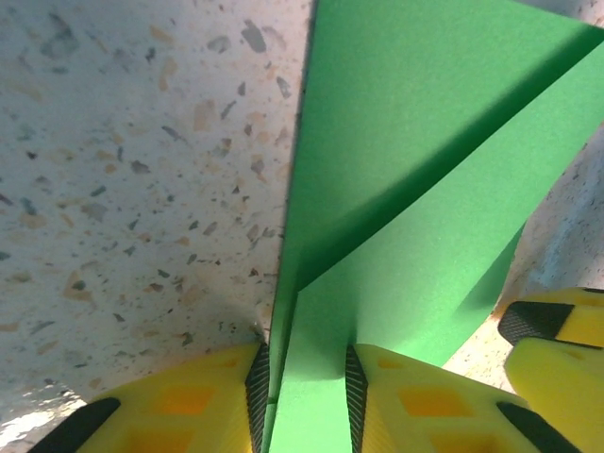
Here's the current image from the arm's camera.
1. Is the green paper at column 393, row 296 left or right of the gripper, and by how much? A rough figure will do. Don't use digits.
two centimetres to the right
